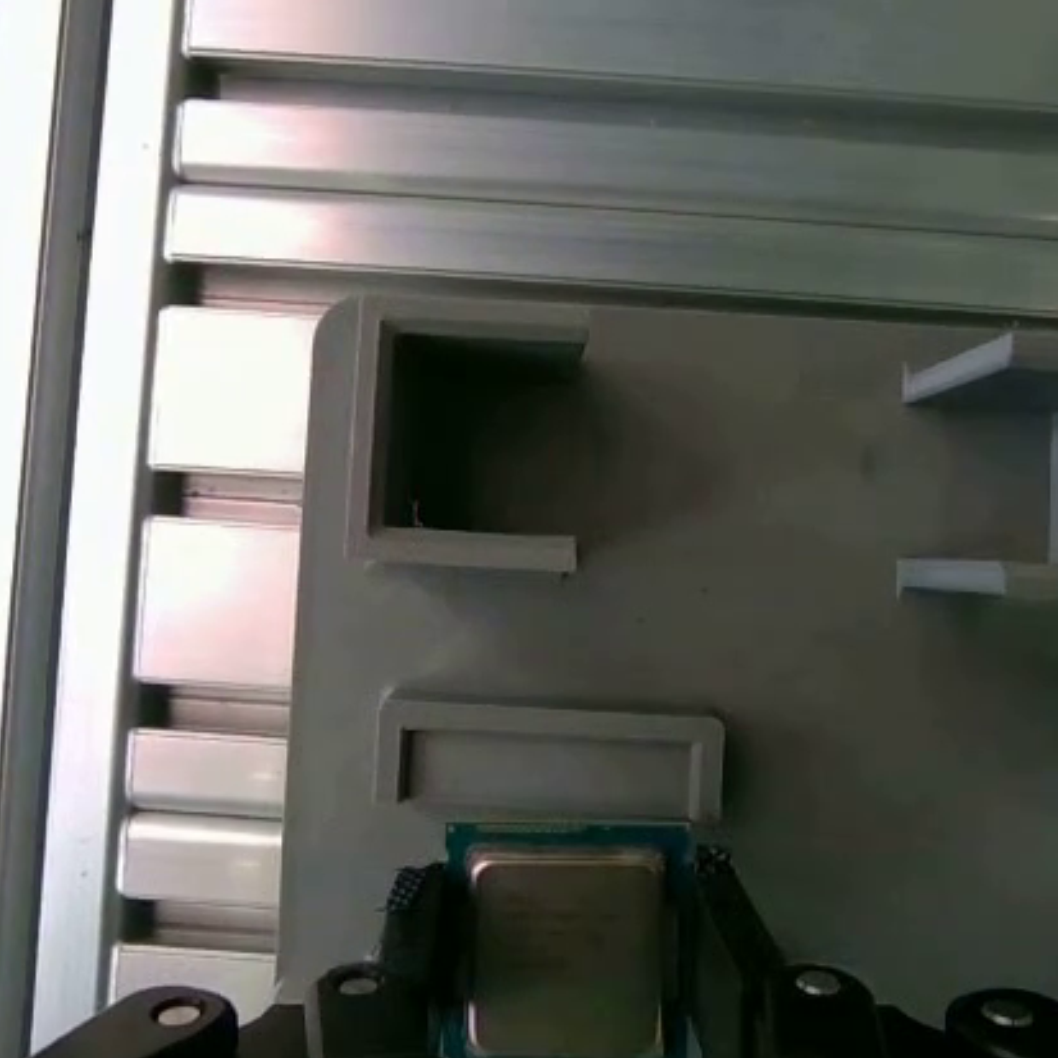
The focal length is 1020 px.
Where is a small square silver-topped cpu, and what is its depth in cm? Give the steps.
Position in the image: (567, 977)
Edge pixels: (472, 954), (664, 954)
Span in the image = 664 − 472 = 192 px
True span ≈ 2.8 cm
Distance from the camera = focal length × true span ÷ span in the image = 1020 × 2.8 ÷ 192 = 14.9 cm
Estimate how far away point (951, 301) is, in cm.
19.1
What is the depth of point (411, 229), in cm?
19.2
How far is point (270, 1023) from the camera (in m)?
0.108
